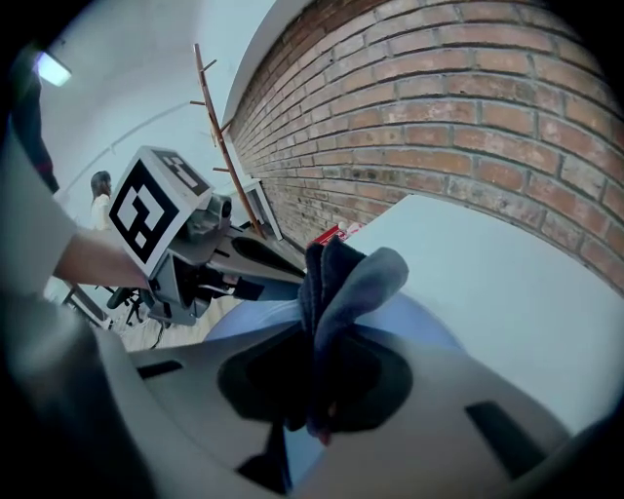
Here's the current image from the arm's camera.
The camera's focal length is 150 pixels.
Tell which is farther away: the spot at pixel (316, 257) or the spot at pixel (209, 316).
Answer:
That's the spot at pixel (209, 316).
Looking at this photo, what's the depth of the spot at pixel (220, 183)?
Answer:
The depth is 186.2cm.
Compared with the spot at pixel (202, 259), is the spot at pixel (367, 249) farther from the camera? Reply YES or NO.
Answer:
YES
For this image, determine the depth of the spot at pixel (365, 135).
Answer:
It's roughly 37.5cm from the lens.
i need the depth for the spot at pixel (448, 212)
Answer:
The camera is 26.2cm from the spot at pixel (448, 212).
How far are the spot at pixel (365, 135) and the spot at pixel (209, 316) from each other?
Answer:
It comes to 168.1cm.
